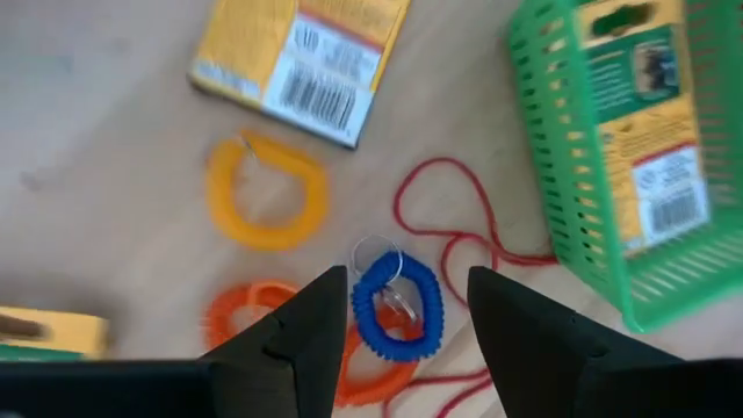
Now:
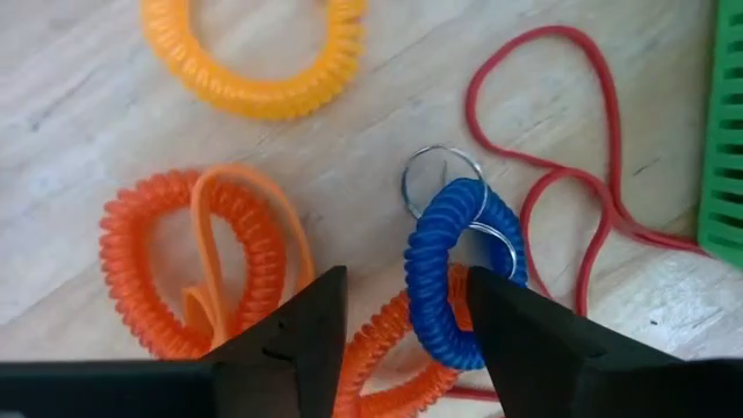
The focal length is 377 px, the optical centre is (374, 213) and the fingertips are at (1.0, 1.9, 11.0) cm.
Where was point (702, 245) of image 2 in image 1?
[558, 258]
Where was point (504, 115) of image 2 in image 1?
[418, 211]
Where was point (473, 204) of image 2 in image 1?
[394, 266]
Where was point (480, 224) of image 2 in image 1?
[401, 276]
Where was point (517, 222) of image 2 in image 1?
[430, 271]
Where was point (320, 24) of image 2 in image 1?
[304, 191]
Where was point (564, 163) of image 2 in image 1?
[461, 229]
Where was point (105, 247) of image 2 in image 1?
[205, 337]
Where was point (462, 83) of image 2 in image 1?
[390, 199]
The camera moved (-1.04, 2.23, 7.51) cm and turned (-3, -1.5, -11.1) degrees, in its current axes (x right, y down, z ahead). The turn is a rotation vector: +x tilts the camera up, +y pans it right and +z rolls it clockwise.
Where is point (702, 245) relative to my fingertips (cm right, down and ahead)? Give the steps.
Same point in image 1: (558, 258)
Lens distortion: small
Corrected for the turn = (558, 258) rotated by (3, 1.5, 11.1) degrees = (559, 274)
Parallax in x = 559 - 702 = -143 px
Pixels from centre = 559 - 374 = 185 px
Depth = (focal length * move right - pixels from centre * move ahead) / parallax = (377 * (-1.04) - 185 * 7.51) / (-143) = (-392.08 - 1389.35) / (-143) = -1781.43 / (-143) = 12.5 cm
Right of the camera = (x - centre x) * depth / focal length = (702 - 374) * 12.5 / 377 = 10.9 cm
Down from the camera = (y - centre y) * depth / focal length = (245 - 213) * 12.5 / 377 = 1.1 cm
From the fingertips = (right, down, depth) - fingertips = (10.9, 1.1, 12.5) - (1.0, 1.9, 11.0) = (9.9, -0.8, 1.5) cm
Would the fingertips close on that exact spot? no
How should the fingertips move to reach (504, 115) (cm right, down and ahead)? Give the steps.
Same point in image 1: (418, 211)
Lens distortion: small
Corrected for the turn = (418, 211) rotated by (3, 1.5, 11.1) degrees = (430, 201)
Parallax in y = 201 - 115 = 86 px
Pixels from centre = 201 - 213 = -12 px
Depth = (focal length * move down - pixels from centre * move ahead) / parallax = (377 * 2.23 - (-12) * 7.51) / 86 = (840.71 - (-90.12)) / 86 = 930.83 / 86 = 10.8 cm
Right of the camera = (x - centre x) * depth / focal length = (504 - 374) * 10.8 / 377 = 3.7 cm
Down from the camera = (y - centre y) * depth / focal length = (115 - 213) * 10.8 / 377 = -2.8 cm
From the fingertips = (right, down, depth) - fingertips = (3.7, -2.8, 10.8) - (1.0, 1.9, 11.0) = (2.7, -4.7, -0.2) cm
Would the fingertips close on that exact spot? no
